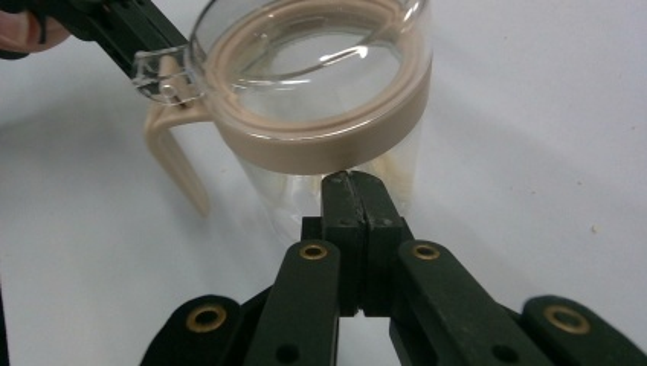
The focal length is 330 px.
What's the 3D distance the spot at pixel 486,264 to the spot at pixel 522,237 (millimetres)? 23 mm
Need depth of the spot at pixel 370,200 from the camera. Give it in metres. 0.088 m
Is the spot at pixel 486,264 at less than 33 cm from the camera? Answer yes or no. yes
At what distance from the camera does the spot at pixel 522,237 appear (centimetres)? 15.5 cm
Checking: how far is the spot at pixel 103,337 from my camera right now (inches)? 6.5 in
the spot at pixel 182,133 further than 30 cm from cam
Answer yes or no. no
